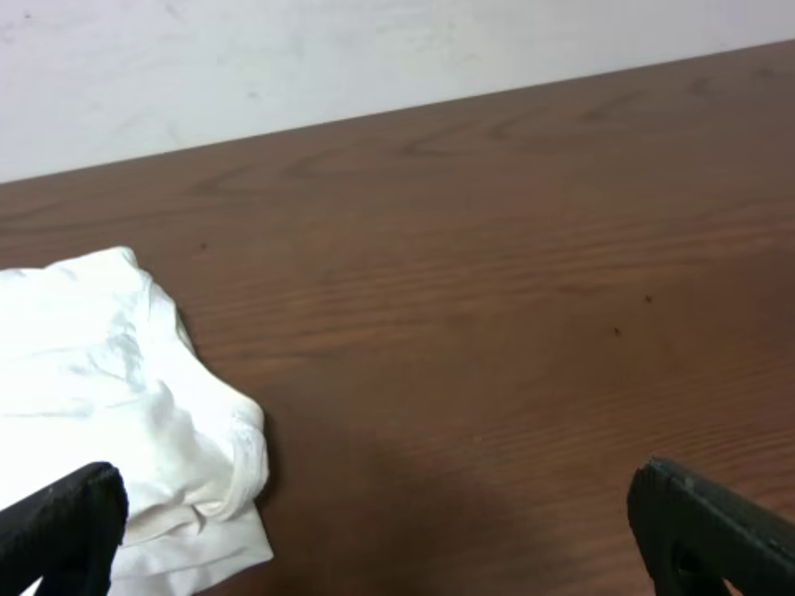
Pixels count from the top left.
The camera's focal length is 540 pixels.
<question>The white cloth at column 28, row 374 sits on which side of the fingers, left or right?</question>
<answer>left</answer>
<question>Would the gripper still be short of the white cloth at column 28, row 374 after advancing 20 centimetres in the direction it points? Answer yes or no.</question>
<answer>no</answer>
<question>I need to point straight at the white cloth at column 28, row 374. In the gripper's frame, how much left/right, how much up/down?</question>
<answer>left by 16.1 centimetres; down by 6.7 centimetres</answer>
